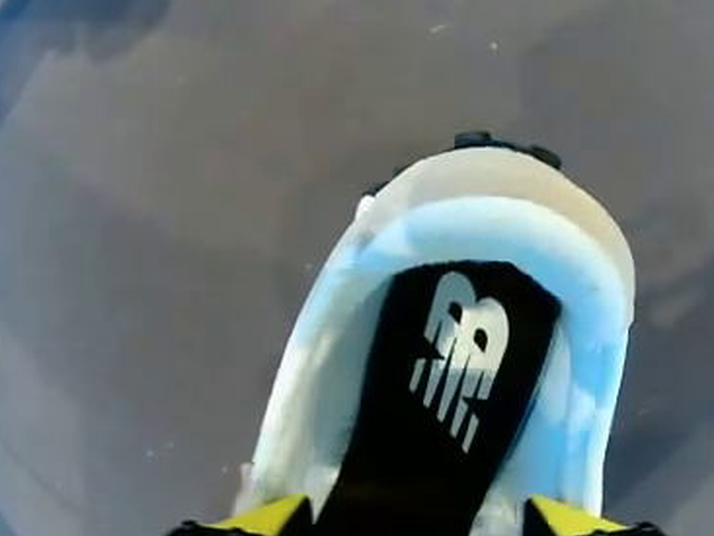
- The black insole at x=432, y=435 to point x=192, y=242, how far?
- Roughly 14 centimetres.
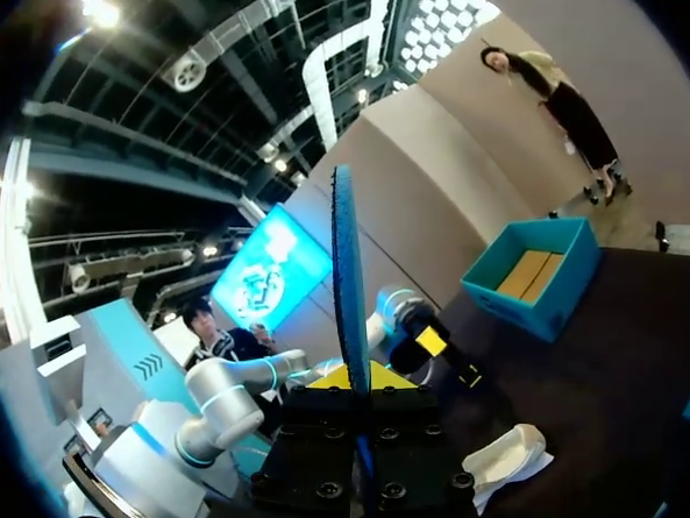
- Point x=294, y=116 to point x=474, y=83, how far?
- Roughly 509 centimetres.
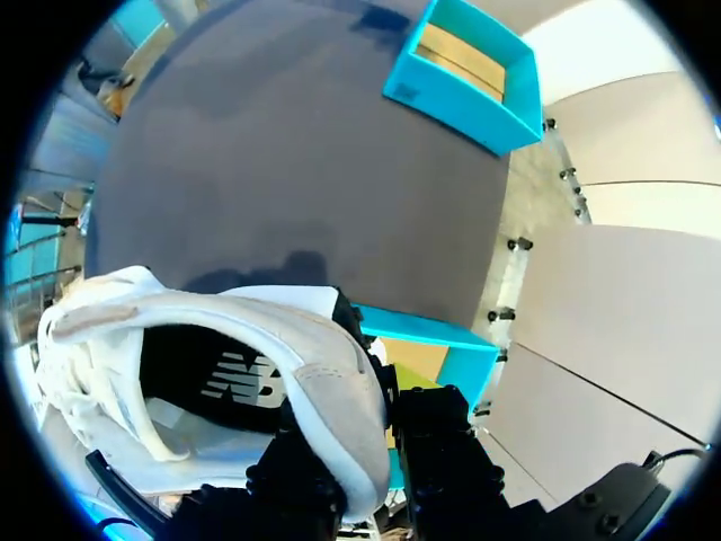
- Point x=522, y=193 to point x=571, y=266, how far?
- Roughly 69 centimetres.
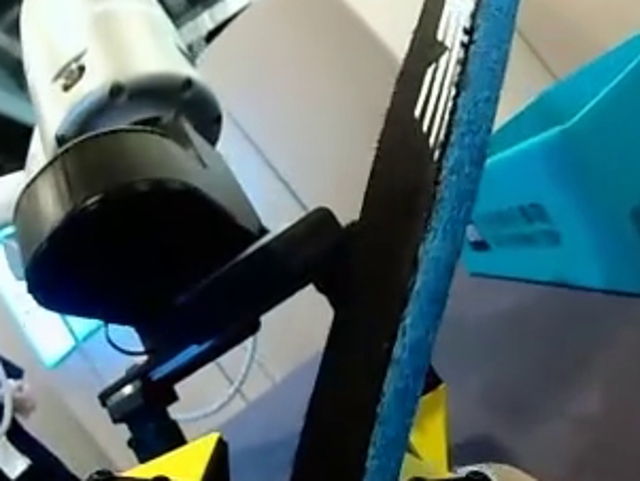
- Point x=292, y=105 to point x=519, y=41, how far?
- Roughly 111 centimetres.
